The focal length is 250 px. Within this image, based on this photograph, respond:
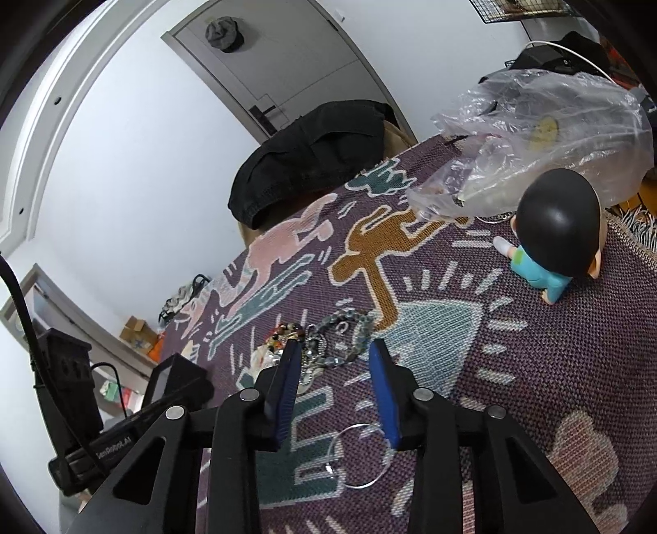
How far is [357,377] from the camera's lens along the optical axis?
7.74 inches

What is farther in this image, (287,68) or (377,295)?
(287,68)

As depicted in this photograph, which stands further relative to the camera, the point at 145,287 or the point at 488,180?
the point at 145,287

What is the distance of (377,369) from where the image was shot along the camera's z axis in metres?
0.10

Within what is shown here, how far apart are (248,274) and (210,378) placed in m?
0.21

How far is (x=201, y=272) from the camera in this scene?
185.3 centimetres

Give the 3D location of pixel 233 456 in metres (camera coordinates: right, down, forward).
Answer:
(-0.026, 0.045, 0.050)

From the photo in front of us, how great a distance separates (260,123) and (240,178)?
970 mm

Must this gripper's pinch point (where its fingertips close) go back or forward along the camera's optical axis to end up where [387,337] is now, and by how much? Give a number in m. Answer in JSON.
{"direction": "forward", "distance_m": 0.075}

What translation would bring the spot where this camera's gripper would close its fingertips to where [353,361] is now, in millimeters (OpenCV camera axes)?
(17, 31, 80)

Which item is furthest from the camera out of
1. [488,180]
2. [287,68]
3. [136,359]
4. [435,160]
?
[136,359]

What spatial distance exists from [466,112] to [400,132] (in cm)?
36.2

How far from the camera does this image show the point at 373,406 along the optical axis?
0.17m

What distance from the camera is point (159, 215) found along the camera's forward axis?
4.928 feet

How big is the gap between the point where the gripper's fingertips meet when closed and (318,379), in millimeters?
103

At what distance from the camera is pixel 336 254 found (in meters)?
0.33

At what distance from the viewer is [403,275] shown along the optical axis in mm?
238

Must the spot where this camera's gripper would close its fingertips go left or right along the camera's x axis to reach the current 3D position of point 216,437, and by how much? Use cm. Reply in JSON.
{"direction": "left", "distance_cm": 3.4}

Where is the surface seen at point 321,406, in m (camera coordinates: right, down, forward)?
(-0.009, 0.104, 0.196)

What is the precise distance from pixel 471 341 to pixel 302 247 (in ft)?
1.01

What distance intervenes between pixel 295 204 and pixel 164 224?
1.50 meters

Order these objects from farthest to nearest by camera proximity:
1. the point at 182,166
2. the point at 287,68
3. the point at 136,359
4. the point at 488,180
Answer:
the point at 136,359 > the point at 182,166 > the point at 287,68 > the point at 488,180

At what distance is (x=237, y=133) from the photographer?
1311 mm

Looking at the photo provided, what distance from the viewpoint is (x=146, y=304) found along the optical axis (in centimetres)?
191.4

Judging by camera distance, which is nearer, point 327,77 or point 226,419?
point 226,419

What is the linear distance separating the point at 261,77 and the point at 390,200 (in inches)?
57.44

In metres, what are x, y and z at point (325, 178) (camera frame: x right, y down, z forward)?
(-0.018, -0.250, 0.575)
